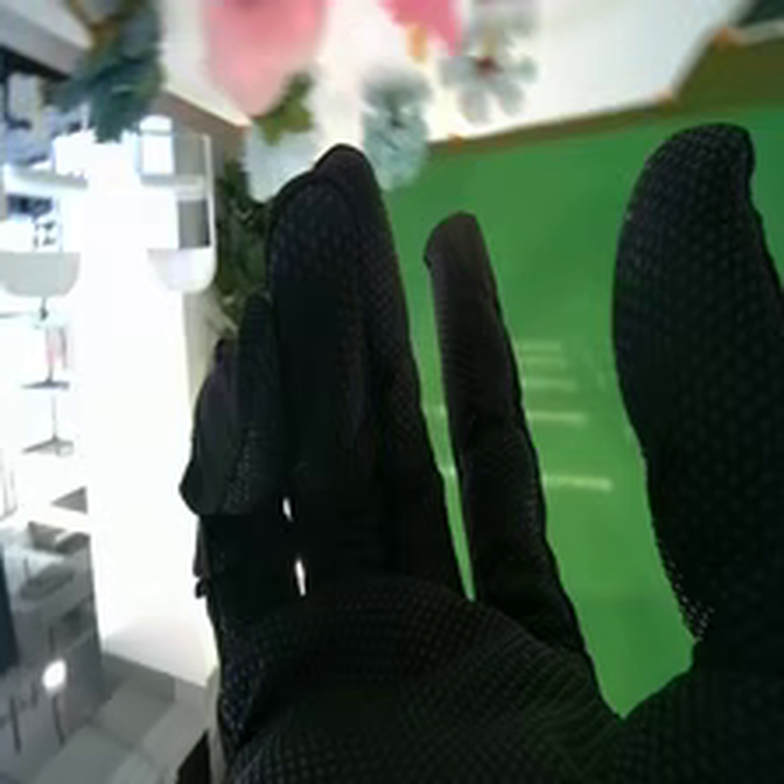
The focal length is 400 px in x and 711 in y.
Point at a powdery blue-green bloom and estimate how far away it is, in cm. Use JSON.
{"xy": [397, 127], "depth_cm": 24.9}
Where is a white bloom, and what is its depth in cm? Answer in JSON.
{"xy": [281, 162], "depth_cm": 22.0}
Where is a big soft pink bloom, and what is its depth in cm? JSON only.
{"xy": [264, 43], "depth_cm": 13.0}
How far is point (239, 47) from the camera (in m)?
0.13
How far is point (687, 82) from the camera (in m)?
0.26
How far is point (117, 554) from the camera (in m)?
2.77
